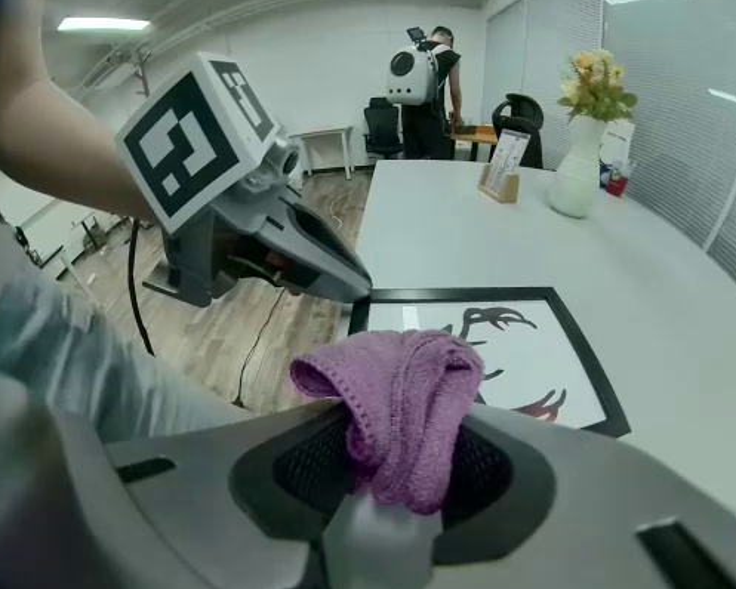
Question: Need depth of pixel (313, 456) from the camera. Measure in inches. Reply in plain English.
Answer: Approximately 2.8 inches.

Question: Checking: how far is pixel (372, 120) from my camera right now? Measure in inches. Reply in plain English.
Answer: The depth is 108.5 inches.

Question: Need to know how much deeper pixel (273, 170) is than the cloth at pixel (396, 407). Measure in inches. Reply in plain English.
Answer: About 2.4 inches further away.

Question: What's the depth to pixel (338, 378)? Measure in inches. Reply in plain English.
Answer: About 3.3 inches from the camera.

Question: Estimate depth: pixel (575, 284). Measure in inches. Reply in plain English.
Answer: I'd estimate 8.0 inches.

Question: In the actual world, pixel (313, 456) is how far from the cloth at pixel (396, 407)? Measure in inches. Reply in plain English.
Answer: Approximately 1.4 inches.

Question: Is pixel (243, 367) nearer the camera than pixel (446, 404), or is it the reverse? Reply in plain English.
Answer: That would be pixel (446, 404).

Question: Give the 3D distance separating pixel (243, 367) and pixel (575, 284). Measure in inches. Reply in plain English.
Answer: Around 54.3 inches.

